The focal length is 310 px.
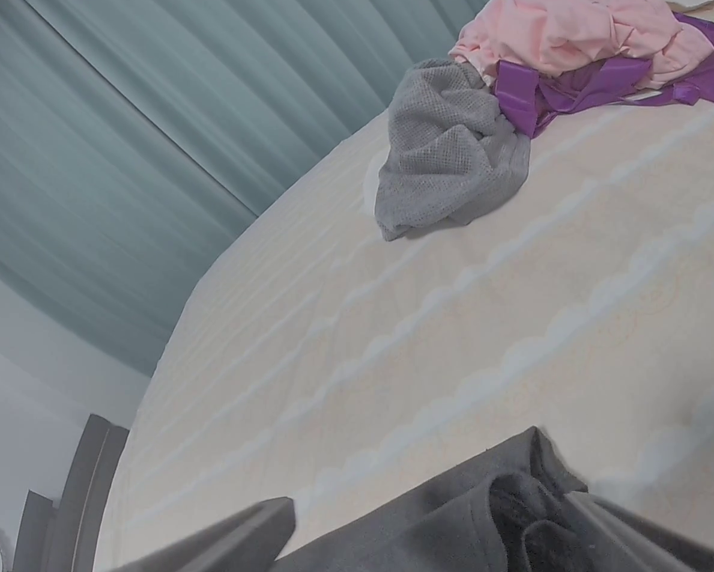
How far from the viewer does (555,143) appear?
24.4 cm

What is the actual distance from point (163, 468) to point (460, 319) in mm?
499

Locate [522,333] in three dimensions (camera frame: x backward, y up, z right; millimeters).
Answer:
(-147, -23, 87)

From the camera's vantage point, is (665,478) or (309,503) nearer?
(665,478)

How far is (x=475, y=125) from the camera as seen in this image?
246 mm

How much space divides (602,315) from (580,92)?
0.857 ft

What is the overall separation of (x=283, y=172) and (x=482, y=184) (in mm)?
1361

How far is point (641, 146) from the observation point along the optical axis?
0.169 m

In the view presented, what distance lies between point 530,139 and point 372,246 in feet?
0.649

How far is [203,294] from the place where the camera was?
3.487ft

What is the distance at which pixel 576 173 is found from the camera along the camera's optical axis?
19.8cm

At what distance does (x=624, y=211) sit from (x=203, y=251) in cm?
177.5

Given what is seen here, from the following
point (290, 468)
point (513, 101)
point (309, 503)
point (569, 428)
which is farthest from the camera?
point (513, 101)

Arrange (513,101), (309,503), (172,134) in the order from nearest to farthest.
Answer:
(309,503), (513,101), (172,134)

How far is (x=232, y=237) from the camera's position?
1.592 m

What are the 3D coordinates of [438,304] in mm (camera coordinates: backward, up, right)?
(-207, -12, 55)

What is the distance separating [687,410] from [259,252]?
0.781 m

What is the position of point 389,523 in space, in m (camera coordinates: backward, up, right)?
(-0.110, -0.101, 0.010)

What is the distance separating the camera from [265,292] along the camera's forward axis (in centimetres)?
50.1

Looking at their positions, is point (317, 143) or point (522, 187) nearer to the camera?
point (522, 187)

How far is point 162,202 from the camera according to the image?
1.466 meters

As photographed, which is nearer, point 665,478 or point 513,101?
point 665,478

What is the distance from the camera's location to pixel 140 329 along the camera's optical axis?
190.6 cm
